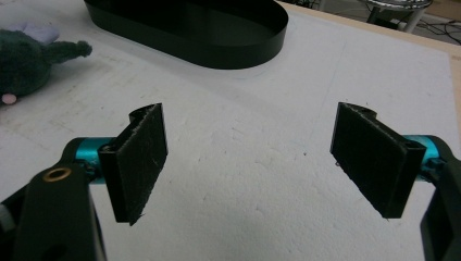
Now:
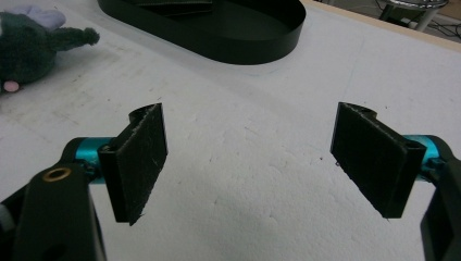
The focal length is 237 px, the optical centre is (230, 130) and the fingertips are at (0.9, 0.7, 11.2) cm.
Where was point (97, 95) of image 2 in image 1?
[91, 103]
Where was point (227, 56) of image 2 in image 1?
[215, 61]
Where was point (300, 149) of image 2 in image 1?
[285, 146]
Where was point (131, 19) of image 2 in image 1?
[122, 30]
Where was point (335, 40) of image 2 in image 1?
[318, 43]
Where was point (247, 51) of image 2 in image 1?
[233, 56]
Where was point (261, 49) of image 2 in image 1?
[248, 54]
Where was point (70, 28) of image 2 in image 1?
[63, 42]
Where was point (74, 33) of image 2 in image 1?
[68, 46]
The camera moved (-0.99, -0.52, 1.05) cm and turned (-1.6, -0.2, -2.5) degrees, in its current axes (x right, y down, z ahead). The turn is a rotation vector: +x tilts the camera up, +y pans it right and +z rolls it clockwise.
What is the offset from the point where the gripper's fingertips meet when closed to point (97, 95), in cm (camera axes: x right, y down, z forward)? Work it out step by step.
In image 1: (91, 103)
Lens distortion: small
Without the rotation = (91, 103) rotated by (1.6, 0.2, 2.5) degrees = (93, 90)
Parallax in y = 90 - 95 = -5 px, too small to triangulate
Estimated depth ≈ 21.4 cm
Right of the camera = (x - centre x) · depth / focal length = (97 - 230) · 21.4 / 237 = -12.0 cm
Down from the camera = (y - centre y) · depth / focal length = (95 - 130) · 21.4 / 237 = -3.2 cm
From the fingertips = (right, down, depth) - fingertips = (-12.0, -3.2, 21.4) - (0.9, 0.7, 11.2) = (-12.9, -3.9, 10.2) cm
Between the fingers? no
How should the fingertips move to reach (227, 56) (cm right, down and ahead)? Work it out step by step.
In image 1: (215, 61)
Lens distortion: small
Without the rotation = (215, 61) rotated by (1.6, 0.2, 2.5) degrees = (219, 53)
Parallax in x = 219 - 227 = -8 px, too small to triangulate
Estimated depth ≈ 24.8 cm
Right of the camera = (x - centre x) · depth / focal length = (227 - 230) · 24.8 / 237 = -0.3 cm
Down from the camera = (y - centre y) · depth / focal length = (56 - 130) · 24.8 / 237 = -7.7 cm
From the fingertips = (right, down, depth) - fingertips = (-0.3, -7.7, 24.8) - (0.9, 0.7, 11.2) = (-1.2, -8.4, 13.6) cm
Between the fingers? no
